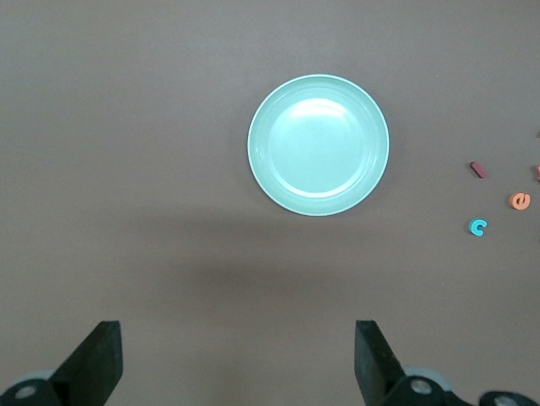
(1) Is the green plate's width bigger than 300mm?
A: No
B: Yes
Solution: A: No
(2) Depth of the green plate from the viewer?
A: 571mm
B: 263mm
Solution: A: 571mm
